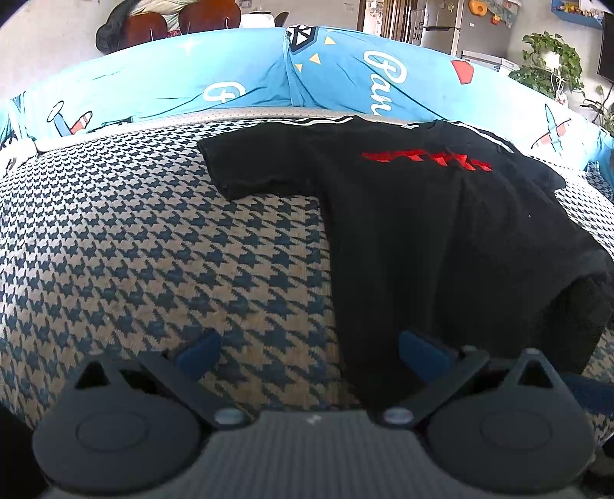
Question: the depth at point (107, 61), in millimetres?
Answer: 348 millimetres

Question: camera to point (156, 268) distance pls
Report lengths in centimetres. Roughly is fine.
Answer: 19 centimetres

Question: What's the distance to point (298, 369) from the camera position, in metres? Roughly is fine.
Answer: 0.14 metres

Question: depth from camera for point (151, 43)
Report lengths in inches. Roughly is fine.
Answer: 14 inches

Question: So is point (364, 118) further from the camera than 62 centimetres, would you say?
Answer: No

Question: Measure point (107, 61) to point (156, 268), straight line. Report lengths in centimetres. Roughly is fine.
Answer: 54 centimetres

